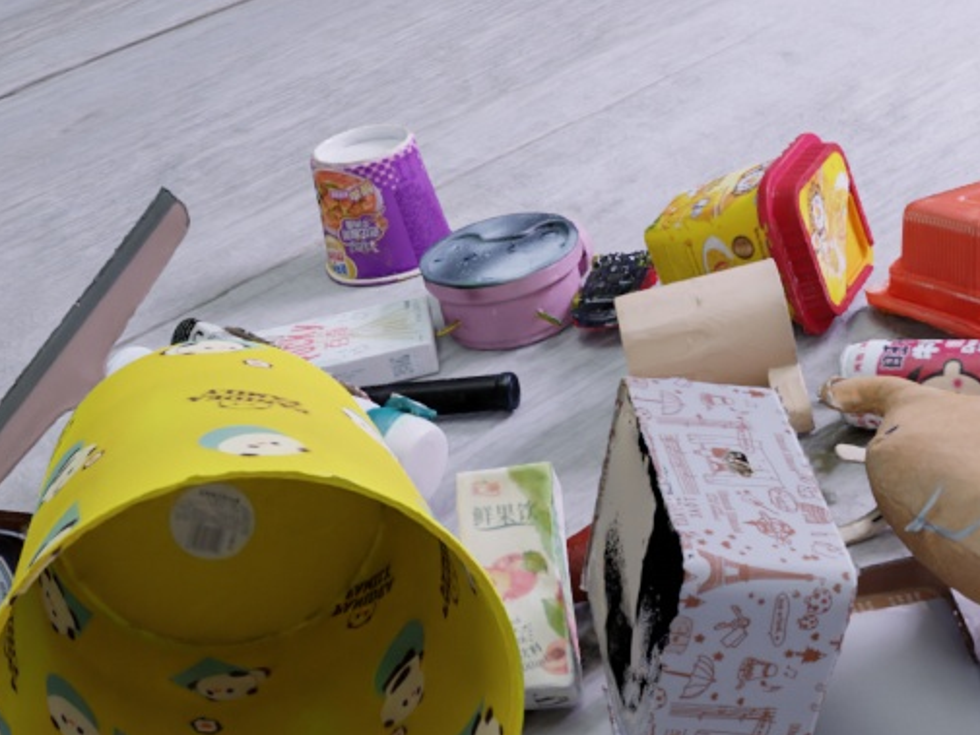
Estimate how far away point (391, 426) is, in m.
1.058
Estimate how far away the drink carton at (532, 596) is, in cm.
91.2
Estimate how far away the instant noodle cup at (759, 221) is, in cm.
121.4
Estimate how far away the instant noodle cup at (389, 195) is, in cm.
141.4
